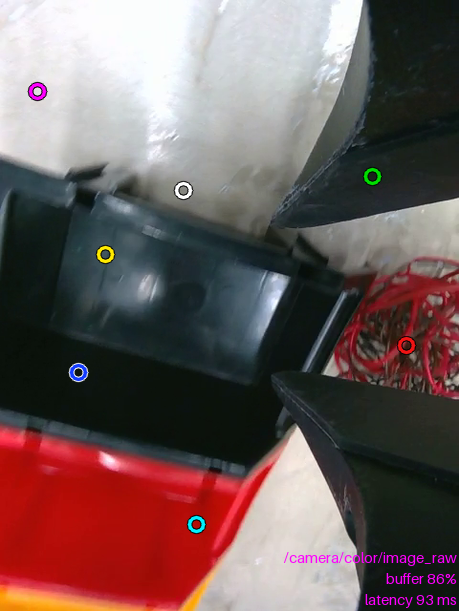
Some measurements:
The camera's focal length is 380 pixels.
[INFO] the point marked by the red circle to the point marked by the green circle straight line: 16 cm
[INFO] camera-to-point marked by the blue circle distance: 22 cm
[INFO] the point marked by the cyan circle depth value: 28 cm
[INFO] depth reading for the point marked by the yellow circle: 22 cm
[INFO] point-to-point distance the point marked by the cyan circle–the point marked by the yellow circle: 21 cm
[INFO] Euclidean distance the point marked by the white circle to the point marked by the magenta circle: 9 cm
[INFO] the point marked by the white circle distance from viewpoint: 21 cm
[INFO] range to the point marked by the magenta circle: 19 cm
